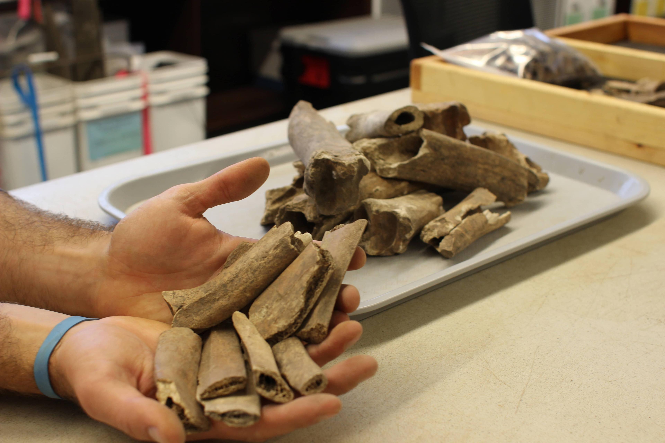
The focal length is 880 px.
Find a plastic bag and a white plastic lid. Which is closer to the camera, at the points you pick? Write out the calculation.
Plastic bag: at (524, 57), depth ~ 99.7 cm
White plastic lid: at (350, 35), depth ~ 142.6 cm
Depths: 99.7 < 142.6
Closer: plastic bag
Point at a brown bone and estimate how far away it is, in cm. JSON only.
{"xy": [448, 164], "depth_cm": 74.1}
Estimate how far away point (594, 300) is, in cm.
68.3
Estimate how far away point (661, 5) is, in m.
1.684
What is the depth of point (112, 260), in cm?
64.7
